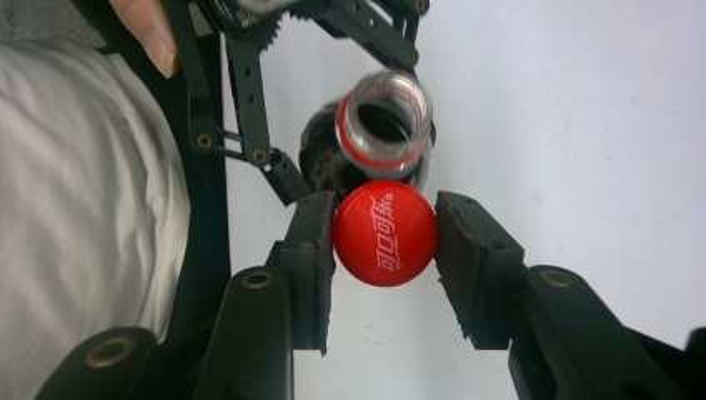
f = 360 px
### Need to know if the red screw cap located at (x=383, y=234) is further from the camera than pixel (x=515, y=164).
no

